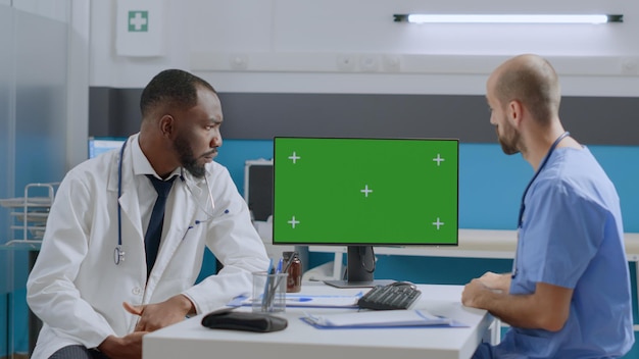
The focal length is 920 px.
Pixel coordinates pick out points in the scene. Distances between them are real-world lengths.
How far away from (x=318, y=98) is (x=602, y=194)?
2.89 meters

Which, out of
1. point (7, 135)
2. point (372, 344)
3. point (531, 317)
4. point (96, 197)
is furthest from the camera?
point (7, 135)

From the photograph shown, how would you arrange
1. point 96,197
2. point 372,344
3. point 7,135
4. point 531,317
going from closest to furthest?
point 372,344 → point 531,317 → point 96,197 → point 7,135

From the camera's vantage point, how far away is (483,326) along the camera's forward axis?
2012 millimetres

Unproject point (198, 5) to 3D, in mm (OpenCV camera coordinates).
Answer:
(-644, -927, 4910)

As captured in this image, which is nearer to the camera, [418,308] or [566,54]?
[418,308]

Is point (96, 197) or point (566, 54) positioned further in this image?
point (566, 54)

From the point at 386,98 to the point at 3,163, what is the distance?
6.21 ft

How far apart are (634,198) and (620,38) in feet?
2.61

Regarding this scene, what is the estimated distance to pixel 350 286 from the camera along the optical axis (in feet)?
8.56

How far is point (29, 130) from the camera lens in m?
4.56

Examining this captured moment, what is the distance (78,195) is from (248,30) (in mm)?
2661

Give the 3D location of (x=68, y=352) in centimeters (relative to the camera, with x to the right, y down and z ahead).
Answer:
(-58, 40, 214)

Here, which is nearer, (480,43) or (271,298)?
(271,298)

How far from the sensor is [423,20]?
15.4 feet

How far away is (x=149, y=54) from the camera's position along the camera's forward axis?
191 inches

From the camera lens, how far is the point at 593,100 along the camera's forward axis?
14.9 feet

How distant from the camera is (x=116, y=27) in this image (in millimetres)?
4910

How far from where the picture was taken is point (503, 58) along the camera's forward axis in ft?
15.0

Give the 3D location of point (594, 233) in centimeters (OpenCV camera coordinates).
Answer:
(57, 11, 192)

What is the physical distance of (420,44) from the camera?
4.70 meters

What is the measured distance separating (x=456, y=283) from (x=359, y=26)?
1.41 meters

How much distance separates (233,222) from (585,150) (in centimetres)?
97
